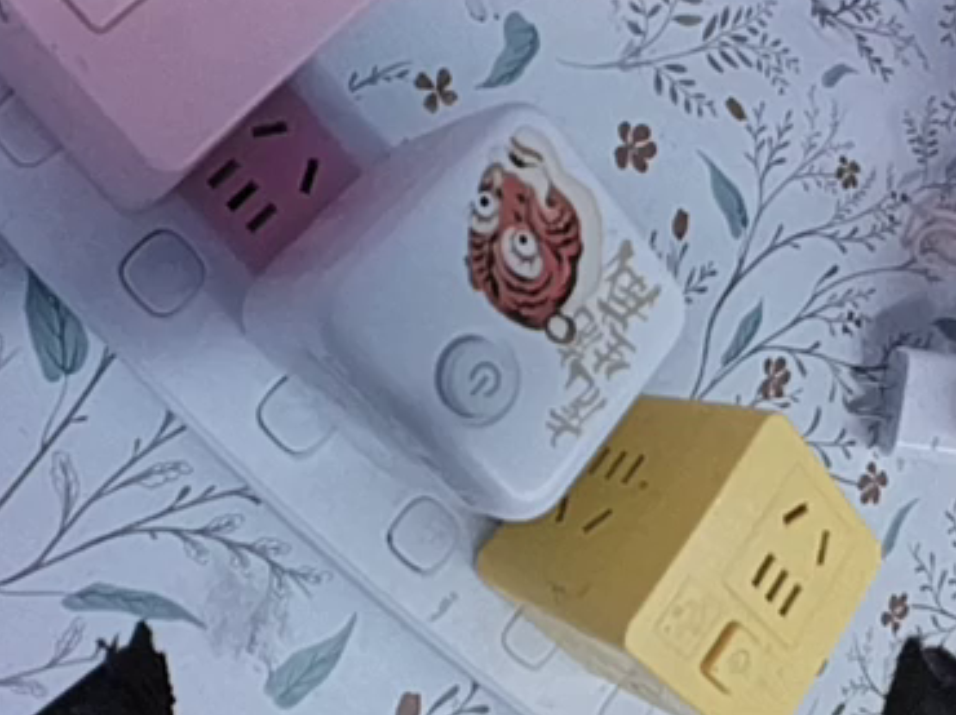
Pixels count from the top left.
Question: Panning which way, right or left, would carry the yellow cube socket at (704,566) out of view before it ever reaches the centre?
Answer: Left.

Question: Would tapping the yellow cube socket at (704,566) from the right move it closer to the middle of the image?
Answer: Yes.

